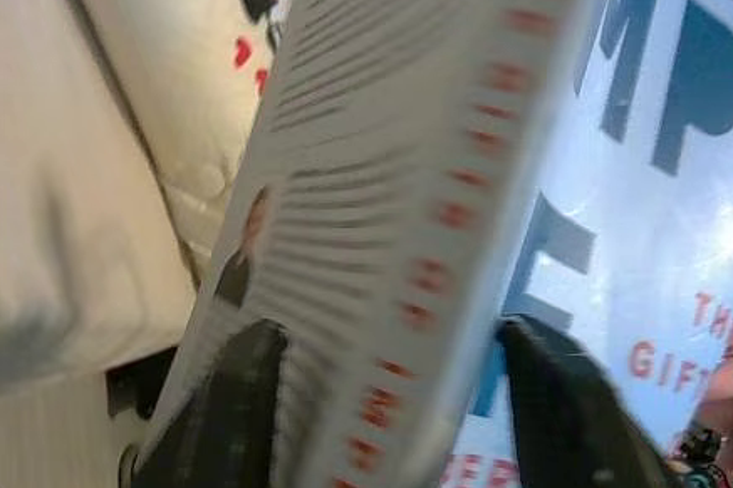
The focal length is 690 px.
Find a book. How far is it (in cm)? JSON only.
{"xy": [554, 89], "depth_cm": 10.2}
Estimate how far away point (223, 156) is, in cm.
50.2
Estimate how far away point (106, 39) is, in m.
0.435
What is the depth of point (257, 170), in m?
0.192
